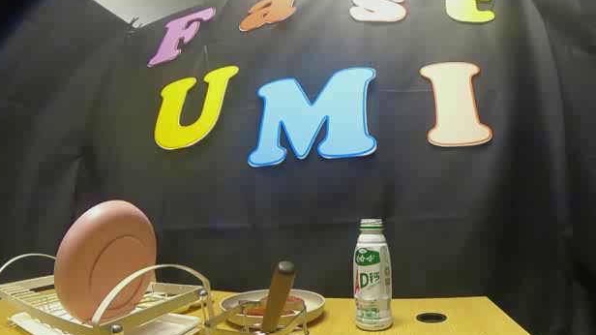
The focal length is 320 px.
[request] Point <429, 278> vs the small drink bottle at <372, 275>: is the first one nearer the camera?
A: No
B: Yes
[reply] A: No
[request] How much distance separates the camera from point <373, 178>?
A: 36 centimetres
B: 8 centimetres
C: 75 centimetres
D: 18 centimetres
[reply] C: 75 centimetres
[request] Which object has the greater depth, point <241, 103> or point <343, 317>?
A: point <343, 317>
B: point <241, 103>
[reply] B: point <241, 103>
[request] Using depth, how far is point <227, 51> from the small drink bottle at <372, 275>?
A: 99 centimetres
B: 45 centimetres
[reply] A: 99 centimetres
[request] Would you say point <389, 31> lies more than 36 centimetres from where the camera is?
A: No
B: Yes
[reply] B: Yes
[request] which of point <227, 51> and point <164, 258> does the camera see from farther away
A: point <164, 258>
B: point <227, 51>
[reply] B: point <227, 51>
